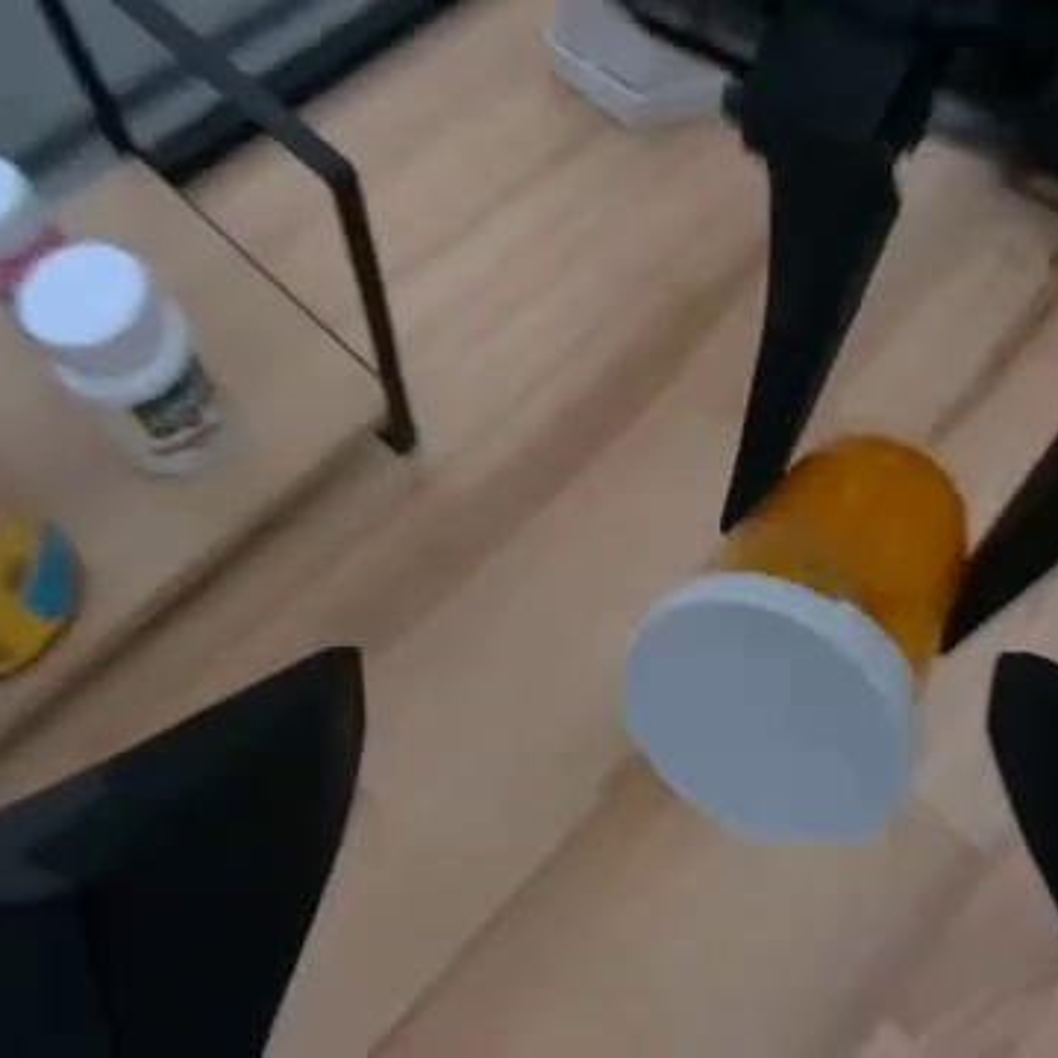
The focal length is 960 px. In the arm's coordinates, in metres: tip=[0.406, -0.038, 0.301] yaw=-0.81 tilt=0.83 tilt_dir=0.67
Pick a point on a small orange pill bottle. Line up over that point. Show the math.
Small orange pill bottle: pixel (783, 650)
Where the gripper would land: (571, 932)
Error right in the image ≈ 0.015 m
Error up in the image ≈ 0.013 m
Image right, in the arm's axes = (cos(yaw), sin(yaw)) = (cos(-0.81), sin(-0.81)) = (0.689, -0.724)
Image up, in the arm's axes = (-sin(yaw), cos(yaw)) = (0.724, 0.689)
Move = error right * image right + error up * image up = 0.015 * (0.689, -0.724) + 0.013 * (0.724, 0.689) = (0.020, -0.002) m
Target = tip + move = (0.406, -0.038) + (0.020, -0.002) = (0.426, -0.040) m
Distance to move = sqrt(0.020^2 + (-0.002)^2) = 0.02010 m
Already lined up (within 0.02 m)? 0.02010 >= 0.02, so no
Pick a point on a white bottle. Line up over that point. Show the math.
White bottle: pixel (95, 312)
Where the gripper would land: (571, 932)
Error right in the image ≈ -0.172 m
Error up in the image ≈ 0.183 m
Image right, in the arm's axes = (cos(yaw), sin(yaw)) = (cos(-0.81), sin(-0.81)) = (0.689, -0.724)
Image up, in the arm's axes = (-sin(yaw), cos(yaw)) = (0.724, 0.689)
Move = error right * image right + error up * image up = -0.172 * (0.689, -0.724) + 0.183 * (0.724, 0.689) = (0.014, 0.251) m
Target = tip + move = (0.406, -0.038) + (0.014, 0.251) = (0.420, 0.213) m
Distance to move = sqrt(0.014^2 + 0.251^2) = 0.251 m
Already lined up (within 0.02 m)? 0.251 >= 0.02, so no
